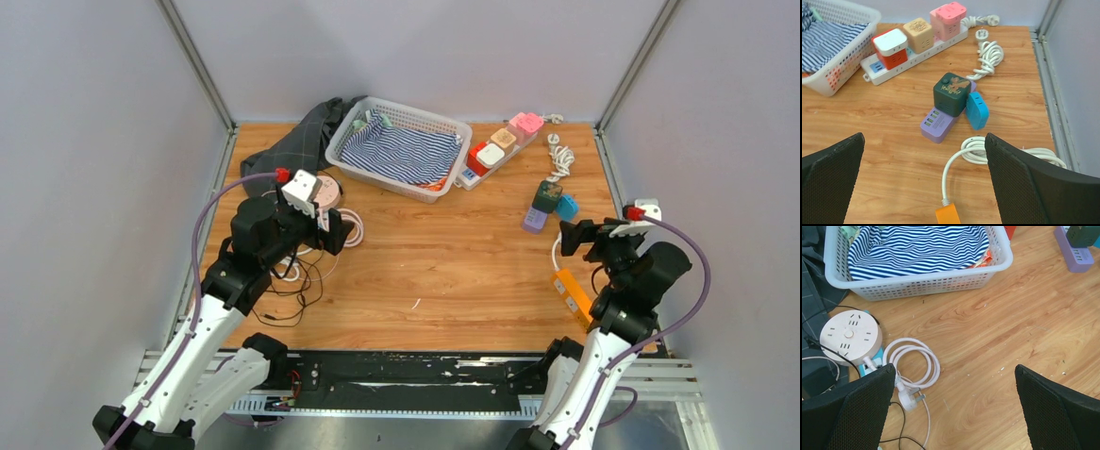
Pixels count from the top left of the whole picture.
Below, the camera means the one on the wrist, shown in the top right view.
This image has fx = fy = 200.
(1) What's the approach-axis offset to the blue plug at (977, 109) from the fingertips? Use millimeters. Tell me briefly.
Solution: Approximately 146 mm.
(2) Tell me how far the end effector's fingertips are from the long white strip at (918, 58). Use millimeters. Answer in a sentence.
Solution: Distance is 400 mm.
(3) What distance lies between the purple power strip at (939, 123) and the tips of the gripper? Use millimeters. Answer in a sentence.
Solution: The gap is 248 mm.
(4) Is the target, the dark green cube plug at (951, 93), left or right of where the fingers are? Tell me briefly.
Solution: Right, judging by the image.
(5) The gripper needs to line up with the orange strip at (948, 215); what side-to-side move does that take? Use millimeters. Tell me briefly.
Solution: From here, 30 mm right.
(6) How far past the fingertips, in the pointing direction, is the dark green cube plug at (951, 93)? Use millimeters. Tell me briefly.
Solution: Estimated 174 mm.
